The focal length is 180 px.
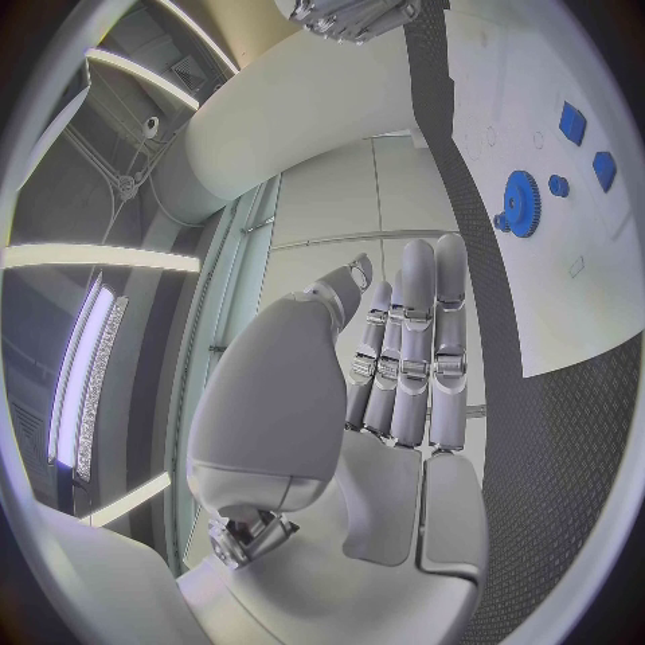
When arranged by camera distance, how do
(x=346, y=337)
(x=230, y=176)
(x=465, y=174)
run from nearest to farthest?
(x=465, y=174), (x=346, y=337), (x=230, y=176)

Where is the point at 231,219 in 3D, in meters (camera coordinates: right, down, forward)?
(-1.099, -0.982, 1.854)

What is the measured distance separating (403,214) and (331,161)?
806mm

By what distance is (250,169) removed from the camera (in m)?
1.241

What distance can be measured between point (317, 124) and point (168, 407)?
207.3 centimetres

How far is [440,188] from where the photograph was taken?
1011mm

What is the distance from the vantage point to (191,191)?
129.2cm

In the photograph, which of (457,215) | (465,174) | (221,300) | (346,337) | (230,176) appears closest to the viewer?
(465,174)

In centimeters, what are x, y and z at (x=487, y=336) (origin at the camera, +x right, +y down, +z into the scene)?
(29.7, 1.8, 26.0)

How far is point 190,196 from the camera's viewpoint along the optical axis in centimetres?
133.5

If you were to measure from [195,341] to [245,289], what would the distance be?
0.646 metres

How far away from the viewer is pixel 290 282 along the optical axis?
1200 millimetres

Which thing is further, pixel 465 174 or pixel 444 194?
pixel 444 194

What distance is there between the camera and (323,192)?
1316 mm

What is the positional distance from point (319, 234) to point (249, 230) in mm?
1199

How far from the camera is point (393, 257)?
3.350 ft

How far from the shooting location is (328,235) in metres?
1.198

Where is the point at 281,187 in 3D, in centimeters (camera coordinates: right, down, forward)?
(-40.8, -101.3, 149.0)

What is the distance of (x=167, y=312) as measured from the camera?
1404 mm

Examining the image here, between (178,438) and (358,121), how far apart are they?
96.59 inches

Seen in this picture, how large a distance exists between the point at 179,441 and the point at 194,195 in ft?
6.037

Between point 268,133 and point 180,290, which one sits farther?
point 180,290
